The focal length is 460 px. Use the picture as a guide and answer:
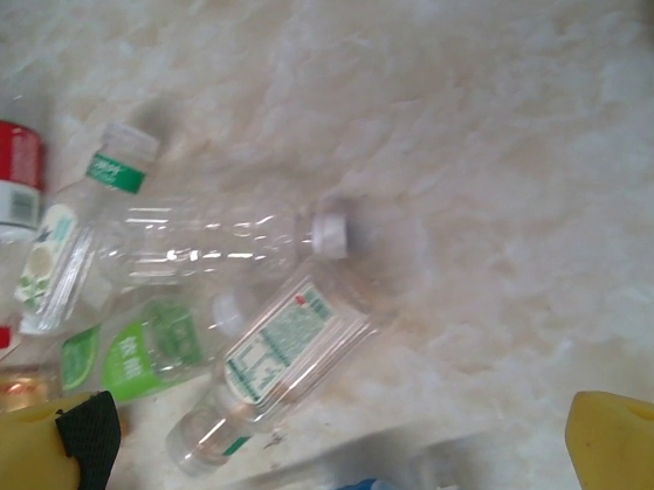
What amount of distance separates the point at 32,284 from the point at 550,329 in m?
0.351

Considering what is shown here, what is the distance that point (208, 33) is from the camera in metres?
0.387

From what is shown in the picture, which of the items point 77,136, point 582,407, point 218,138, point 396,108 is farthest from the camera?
point 77,136

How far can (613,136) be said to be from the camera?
265 mm

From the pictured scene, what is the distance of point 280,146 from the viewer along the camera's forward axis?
1.134 feet

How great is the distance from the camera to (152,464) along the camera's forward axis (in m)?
0.347

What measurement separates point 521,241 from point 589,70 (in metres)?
0.113

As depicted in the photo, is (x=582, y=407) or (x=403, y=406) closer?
(x=582, y=407)

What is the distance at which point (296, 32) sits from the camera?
35.5cm

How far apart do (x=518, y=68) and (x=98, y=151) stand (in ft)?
0.996

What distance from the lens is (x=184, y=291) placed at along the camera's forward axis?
0.303 m

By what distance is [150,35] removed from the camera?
41.1 centimetres

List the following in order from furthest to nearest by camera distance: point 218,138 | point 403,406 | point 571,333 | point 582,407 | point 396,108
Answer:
point 218,138, point 396,108, point 403,406, point 571,333, point 582,407

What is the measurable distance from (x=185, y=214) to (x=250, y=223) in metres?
0.042

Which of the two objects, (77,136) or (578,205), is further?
(77,136)

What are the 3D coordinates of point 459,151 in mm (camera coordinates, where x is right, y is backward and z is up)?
(86, -297, 61)

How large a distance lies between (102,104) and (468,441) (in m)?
0.407

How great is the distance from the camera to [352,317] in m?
0.250

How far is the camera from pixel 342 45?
339mm

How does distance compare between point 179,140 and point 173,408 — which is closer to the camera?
point 173,408

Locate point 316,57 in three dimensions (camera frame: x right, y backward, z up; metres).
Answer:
(-0.008, -0.346, 0.141)

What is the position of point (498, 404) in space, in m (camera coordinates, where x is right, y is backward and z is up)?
(0.101, -0.267, -0.093)

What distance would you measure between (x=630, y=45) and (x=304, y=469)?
0.335 meters
